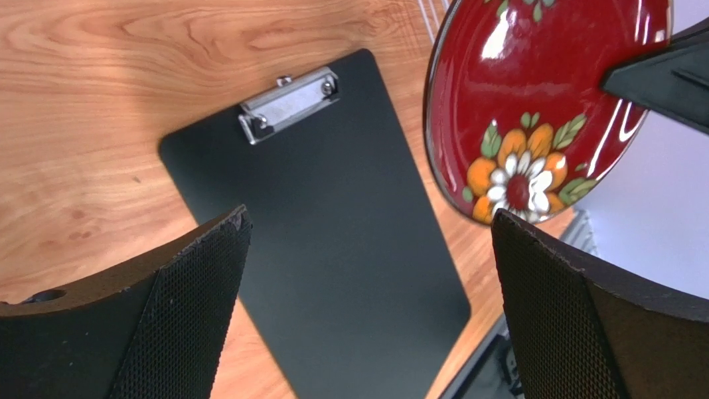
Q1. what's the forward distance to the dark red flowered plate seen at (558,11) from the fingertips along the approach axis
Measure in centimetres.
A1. 10.7 centimetres forward.

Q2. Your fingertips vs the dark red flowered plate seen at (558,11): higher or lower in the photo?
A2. Lower.

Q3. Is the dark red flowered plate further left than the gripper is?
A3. No

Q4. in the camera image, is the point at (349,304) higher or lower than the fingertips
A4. Lower.

